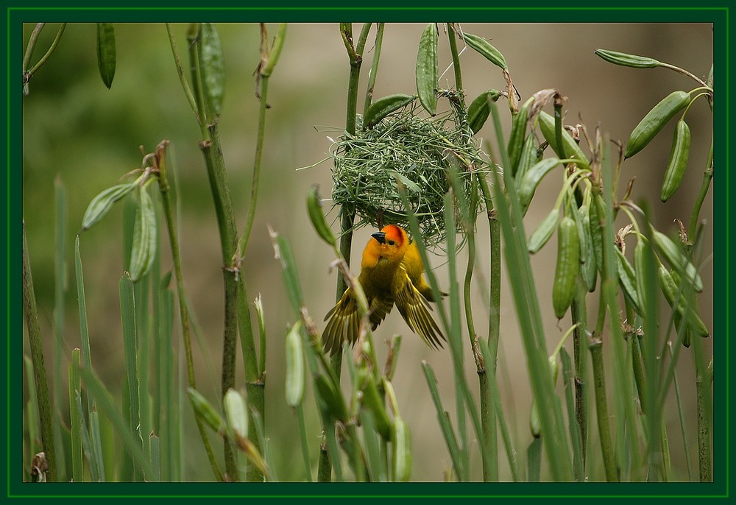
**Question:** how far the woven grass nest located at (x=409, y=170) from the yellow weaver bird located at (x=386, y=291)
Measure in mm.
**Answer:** 169 mm

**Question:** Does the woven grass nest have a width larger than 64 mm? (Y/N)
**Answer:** Y

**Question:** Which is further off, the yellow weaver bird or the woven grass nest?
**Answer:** the yellow weaver bird

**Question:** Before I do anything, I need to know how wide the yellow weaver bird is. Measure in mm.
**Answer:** 98 mm

